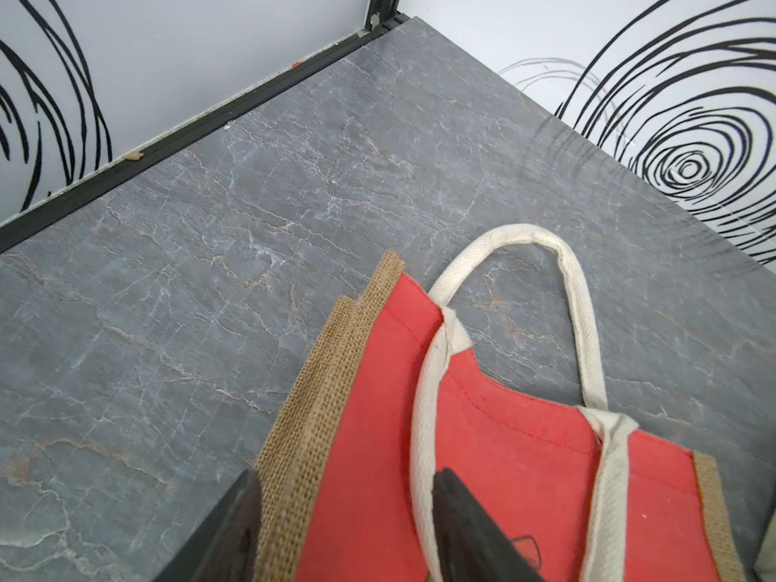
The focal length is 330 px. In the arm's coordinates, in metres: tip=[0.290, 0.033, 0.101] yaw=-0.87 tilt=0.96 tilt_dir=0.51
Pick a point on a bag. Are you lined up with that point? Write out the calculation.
Bag: at (606, 502)
Spot straight below the gripper: (307, 474)
Gap right in the image ≈ 0.185 m
Gap up in the image ≈ -0.016 m
Image right, in the arm's axes = (cos(yaw), sin(yaw)) = (cos(-0.87), sin(-0.87)) = (0.645, -0.764)
Image up, in the arm's axes = (-sin(yaw), cos(yaw)) = (0.764, 0.645)
Move = gap right · image right + gap up · image up = 0.185 · (0.645, -0.764) + (-0.016) · (0.764, 0.645) = (0.107, -0.152) m
New position = tip + move = (0.290, 0.033) + (0.107, -0.152) = (0.397, -0.119) m
Distance to move = √(0.107² + (-0.152)²) = 0.186 m
Lined up (within 0.02 m)? 0.186 ≥ 0.02, so no
